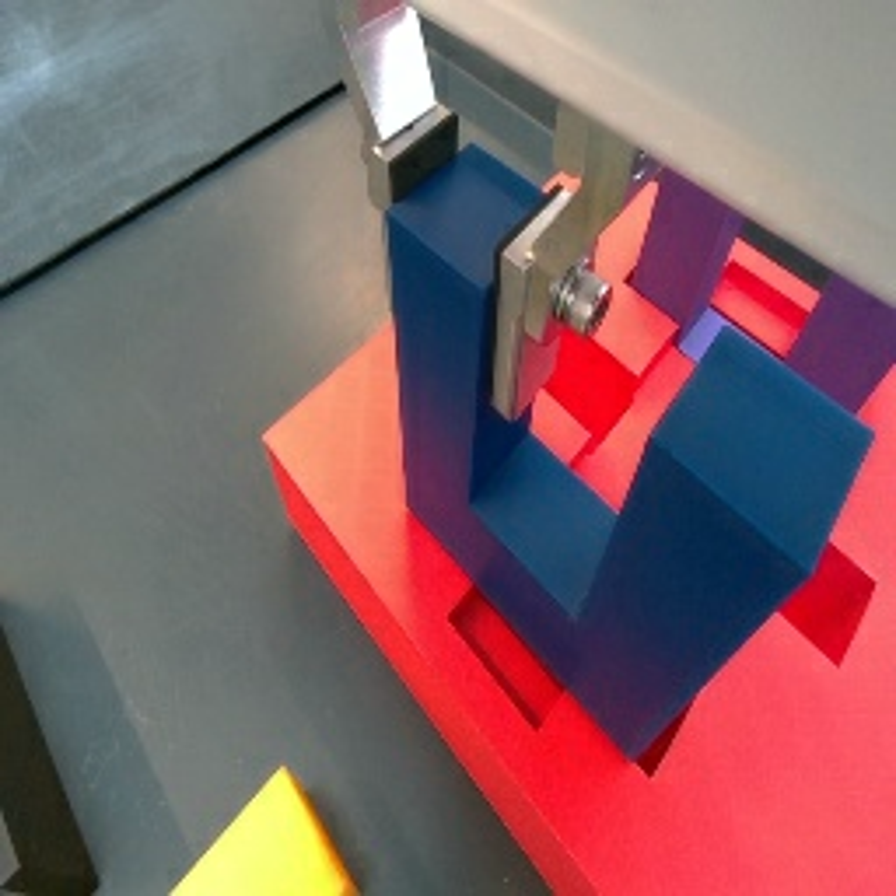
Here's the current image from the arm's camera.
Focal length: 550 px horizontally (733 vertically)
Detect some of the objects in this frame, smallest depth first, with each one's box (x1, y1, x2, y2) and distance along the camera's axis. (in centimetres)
yellow block: [172, 766, 357, 896], 17.3 cm
purple block: [788, 276, 896, 413], 20.4 cm
purple block: [630, 168, 742, 336], 22.7 cm

